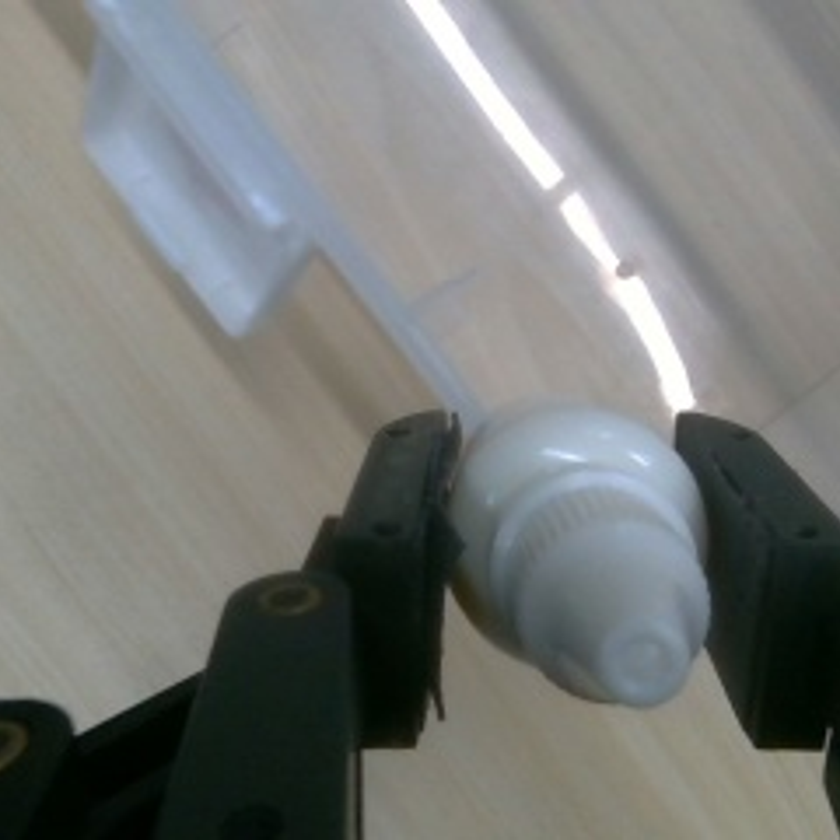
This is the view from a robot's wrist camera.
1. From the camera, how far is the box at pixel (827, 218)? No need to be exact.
26 centimetres.
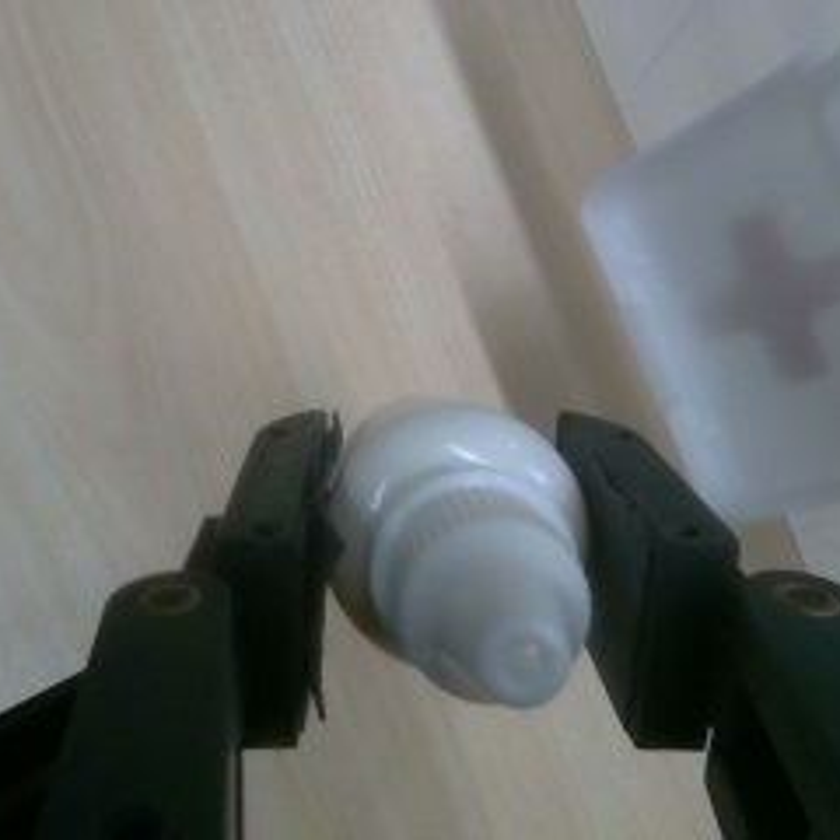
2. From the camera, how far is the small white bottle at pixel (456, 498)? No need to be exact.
8 centimetres.
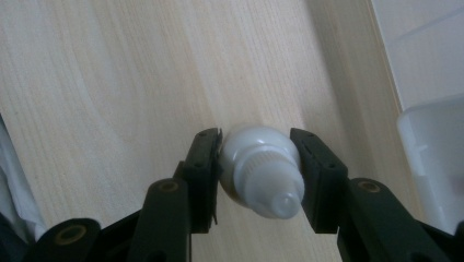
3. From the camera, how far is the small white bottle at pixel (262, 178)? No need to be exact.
7 centimetres.
